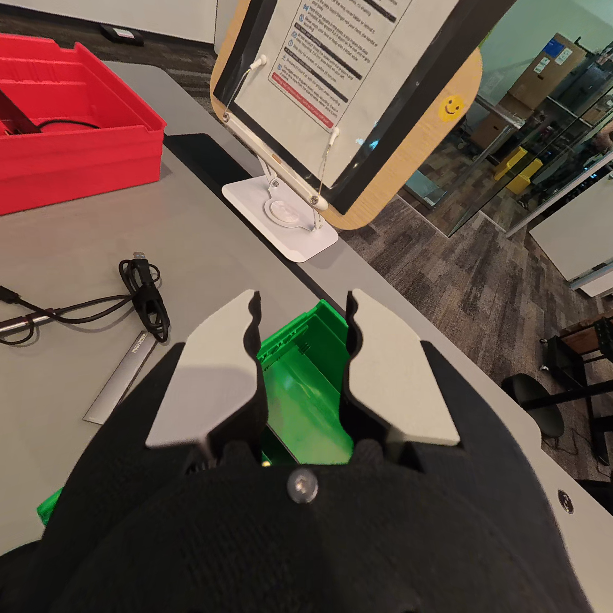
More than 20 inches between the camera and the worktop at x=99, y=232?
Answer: no
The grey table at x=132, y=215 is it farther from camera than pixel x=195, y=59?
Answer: no
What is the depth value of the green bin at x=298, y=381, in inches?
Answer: 14.2
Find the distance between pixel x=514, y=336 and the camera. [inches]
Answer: 79.1
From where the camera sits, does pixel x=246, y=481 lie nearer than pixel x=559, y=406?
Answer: yes
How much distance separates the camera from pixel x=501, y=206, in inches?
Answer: 149.2
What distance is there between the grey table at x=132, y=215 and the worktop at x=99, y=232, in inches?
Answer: 2.2
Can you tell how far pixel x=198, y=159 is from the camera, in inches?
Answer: 20.9
